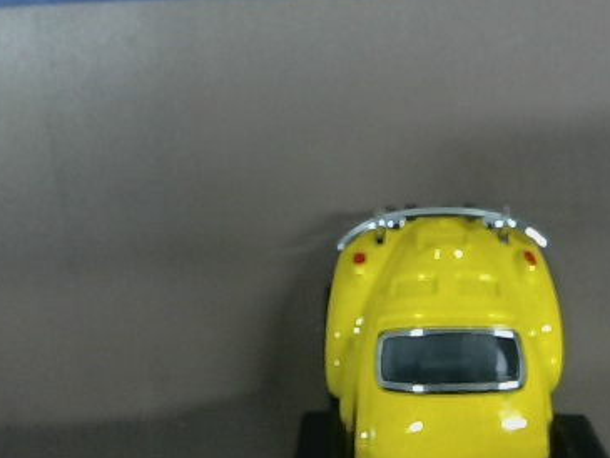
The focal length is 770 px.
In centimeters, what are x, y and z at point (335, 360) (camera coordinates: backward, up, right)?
(-14.5, -2.4, 0.6)

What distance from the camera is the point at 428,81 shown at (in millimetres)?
155

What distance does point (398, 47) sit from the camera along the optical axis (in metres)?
0.155

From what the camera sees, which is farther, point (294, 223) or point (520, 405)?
point (294, 223)

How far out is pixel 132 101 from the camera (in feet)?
0.539

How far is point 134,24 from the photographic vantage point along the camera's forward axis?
0.527 ft

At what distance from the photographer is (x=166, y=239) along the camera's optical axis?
170 millimetres

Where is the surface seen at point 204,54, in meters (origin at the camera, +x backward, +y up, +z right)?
(-0.160, 0.036, -0.020)

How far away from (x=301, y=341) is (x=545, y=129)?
6.9 cm

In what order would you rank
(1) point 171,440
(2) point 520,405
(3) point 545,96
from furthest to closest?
(1) point 171,440
(3) point 545,96
(2) point 520,405

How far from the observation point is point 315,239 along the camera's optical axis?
0.166m

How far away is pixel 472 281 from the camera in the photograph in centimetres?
13.9

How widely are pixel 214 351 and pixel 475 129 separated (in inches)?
2.93

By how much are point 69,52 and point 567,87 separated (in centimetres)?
10.3

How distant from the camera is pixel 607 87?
0.151 m

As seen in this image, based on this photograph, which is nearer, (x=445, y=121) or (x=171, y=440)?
(x=445, y=121)

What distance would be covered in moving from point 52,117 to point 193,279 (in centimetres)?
4.5

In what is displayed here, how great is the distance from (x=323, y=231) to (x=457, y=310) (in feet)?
0.129

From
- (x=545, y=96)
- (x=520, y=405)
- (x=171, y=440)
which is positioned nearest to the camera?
(x=520, y=405)

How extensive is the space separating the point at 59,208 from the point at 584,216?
111 mm

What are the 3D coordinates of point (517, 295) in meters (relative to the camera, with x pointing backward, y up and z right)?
(-0.139, -0.012, 0.039)

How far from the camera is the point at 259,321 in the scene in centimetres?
17.2
